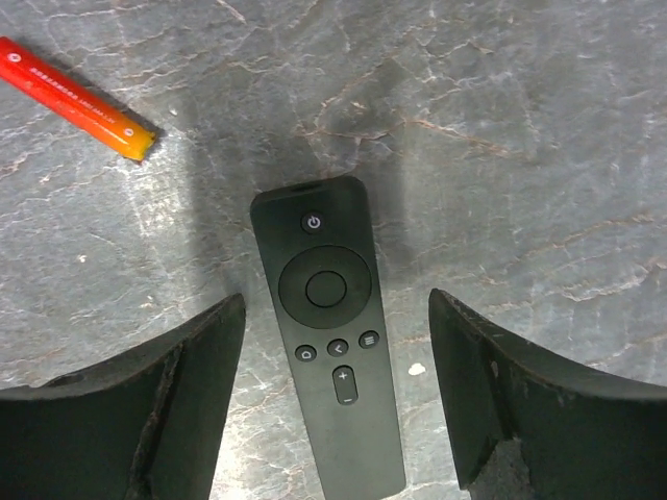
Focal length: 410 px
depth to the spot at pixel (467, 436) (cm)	10.2
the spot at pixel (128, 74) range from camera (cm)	11.7
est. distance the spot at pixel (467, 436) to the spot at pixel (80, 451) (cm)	8.4
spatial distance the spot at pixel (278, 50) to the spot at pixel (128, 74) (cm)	4.4
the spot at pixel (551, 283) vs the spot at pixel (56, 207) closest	spot at pixel (56, 207)
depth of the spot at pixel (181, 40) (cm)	11.6
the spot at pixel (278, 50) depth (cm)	12.1
